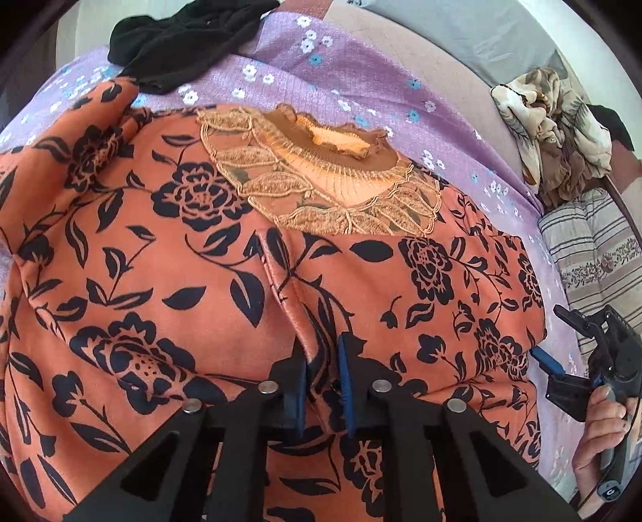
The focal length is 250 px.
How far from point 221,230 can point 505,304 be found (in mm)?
265

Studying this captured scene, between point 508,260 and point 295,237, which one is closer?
point 295,237

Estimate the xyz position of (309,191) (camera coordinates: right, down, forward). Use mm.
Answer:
(-9, -67, 188)

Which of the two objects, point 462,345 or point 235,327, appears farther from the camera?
point 462,345

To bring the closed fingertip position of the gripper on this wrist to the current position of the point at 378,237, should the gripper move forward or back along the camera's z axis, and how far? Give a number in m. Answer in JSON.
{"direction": "forward", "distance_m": 0.047}

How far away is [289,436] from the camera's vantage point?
0.213 feet

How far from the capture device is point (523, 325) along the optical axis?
0.634ft

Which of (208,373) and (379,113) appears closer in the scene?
(208,373)

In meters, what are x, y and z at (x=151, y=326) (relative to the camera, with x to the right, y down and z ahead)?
(-0.087, 0.026, 0.103)

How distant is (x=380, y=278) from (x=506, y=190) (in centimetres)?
50.8

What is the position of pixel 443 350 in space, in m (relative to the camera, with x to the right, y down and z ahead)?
(0.084, 0.051, 0.147)

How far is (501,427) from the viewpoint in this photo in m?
0.134

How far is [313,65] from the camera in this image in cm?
29.9

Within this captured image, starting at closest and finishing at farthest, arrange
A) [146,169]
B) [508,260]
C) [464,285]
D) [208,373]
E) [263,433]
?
1. [263,433]
2. [208,373]
3. [146,169]
4. [464,285]
5. [508,260]

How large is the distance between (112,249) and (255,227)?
0.097 m

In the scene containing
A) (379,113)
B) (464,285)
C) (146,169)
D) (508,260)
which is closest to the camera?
(146,169)

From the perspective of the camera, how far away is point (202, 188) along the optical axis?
155 mm

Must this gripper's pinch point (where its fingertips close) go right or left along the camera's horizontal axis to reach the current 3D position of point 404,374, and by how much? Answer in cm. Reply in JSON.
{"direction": "right", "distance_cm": 4.9}

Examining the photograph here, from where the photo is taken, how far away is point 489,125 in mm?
358

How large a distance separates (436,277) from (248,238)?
14.2 cm

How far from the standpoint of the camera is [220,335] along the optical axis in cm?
11.1

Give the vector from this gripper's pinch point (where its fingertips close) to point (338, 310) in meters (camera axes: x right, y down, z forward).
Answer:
(0.010, -0.016, 0.003)

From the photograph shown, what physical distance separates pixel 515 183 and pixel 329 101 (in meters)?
0.470

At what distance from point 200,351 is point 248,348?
0.081 feet

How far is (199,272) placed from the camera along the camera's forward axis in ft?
0.412

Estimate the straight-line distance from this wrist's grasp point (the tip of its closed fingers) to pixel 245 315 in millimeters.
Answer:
42

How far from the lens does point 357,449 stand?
10.4 cm
